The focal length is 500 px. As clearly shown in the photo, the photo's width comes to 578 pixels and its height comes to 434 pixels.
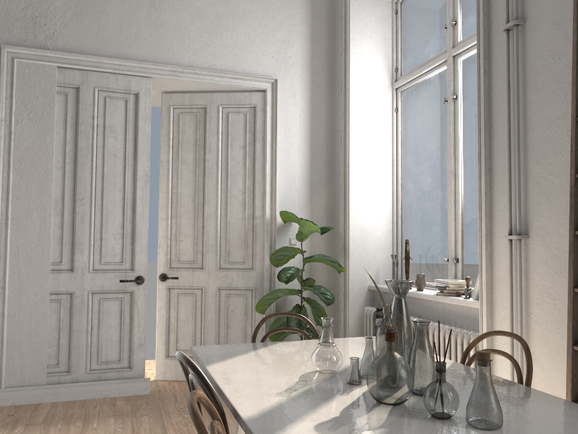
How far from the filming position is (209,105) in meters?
4.92

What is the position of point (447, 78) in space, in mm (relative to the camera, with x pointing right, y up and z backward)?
(1305, 1173, -4126)

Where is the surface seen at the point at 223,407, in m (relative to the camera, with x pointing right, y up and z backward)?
(-0.53, -1.50, -4.04)

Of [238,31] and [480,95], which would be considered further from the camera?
[238,31]

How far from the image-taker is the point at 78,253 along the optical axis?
4281 mm

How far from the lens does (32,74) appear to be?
13.8 ft

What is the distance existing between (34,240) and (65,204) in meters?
0.39

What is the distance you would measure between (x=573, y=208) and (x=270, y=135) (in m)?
3.08

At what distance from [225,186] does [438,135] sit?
6.67 feet

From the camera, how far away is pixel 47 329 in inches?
164

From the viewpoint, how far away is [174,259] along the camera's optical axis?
489 centimetres

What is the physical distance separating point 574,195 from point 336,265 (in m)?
2.47

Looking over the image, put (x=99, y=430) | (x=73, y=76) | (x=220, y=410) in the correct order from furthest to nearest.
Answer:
(x=73, y=76), (x=99, y=430), (x=220, y=410)

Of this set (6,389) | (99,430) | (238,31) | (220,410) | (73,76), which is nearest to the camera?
(220,410)

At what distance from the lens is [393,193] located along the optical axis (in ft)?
15.9

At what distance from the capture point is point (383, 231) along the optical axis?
15.8ft

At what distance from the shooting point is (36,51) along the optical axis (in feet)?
13.8

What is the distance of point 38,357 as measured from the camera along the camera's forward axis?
13.5 feet

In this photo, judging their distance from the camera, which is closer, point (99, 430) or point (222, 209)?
point (99, 430)

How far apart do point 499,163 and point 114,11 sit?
3.53 m

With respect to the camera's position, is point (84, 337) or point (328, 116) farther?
point (328, 116)

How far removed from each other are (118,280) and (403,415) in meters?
3.39

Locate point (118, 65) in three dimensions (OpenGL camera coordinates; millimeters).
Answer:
(-1506, 1380, -4431)
